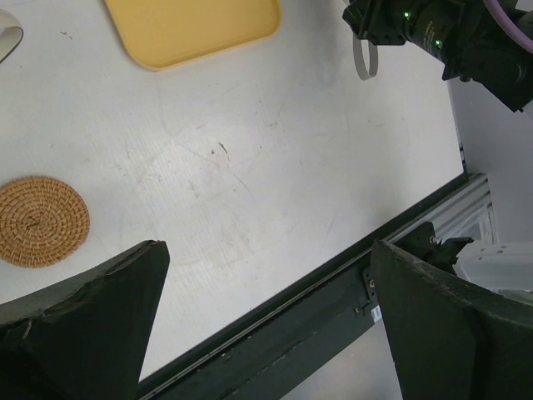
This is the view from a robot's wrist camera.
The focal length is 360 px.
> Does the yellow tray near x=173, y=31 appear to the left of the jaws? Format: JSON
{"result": true}
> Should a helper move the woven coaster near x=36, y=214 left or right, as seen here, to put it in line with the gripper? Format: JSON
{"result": "right"}
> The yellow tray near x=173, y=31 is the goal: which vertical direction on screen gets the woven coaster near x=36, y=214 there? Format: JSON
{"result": "up"}
